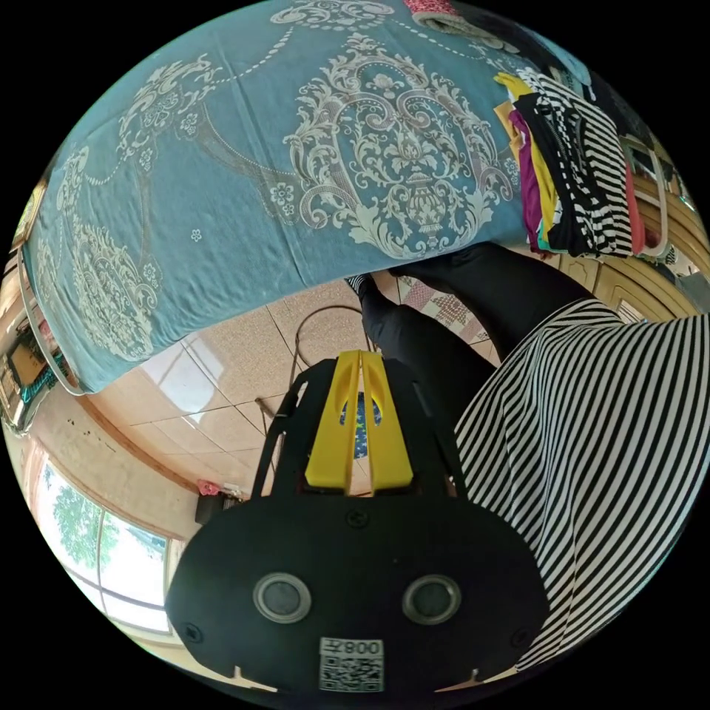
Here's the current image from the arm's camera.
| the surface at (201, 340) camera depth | 1.216 m |
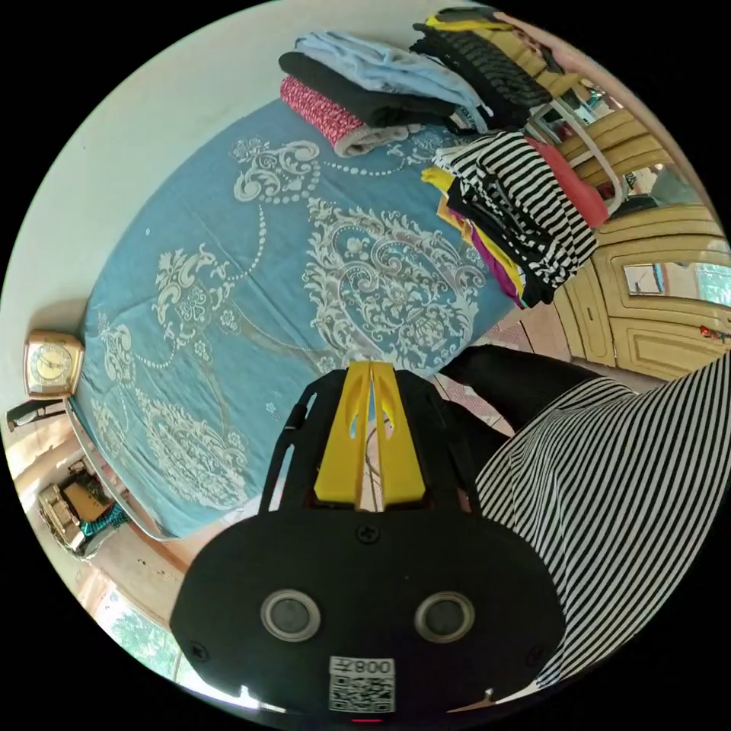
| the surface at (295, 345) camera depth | 0.534 m |
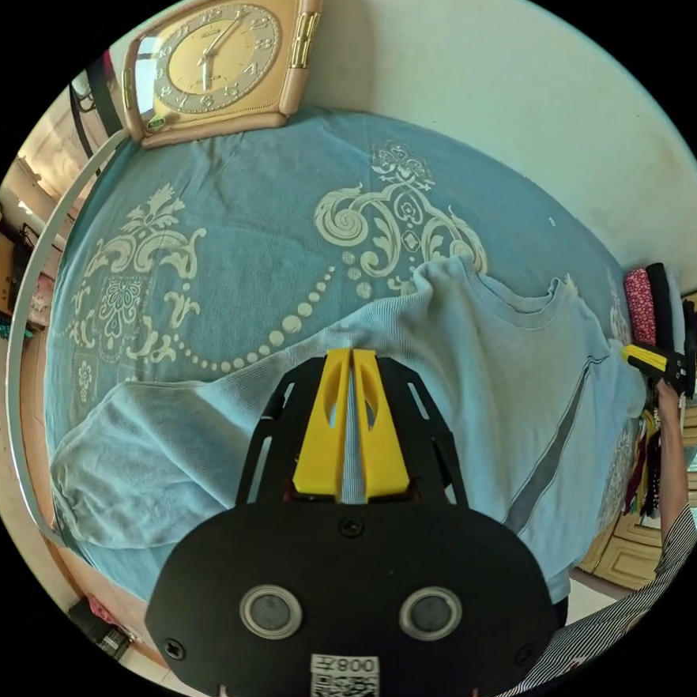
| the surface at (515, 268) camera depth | 0.313 m |
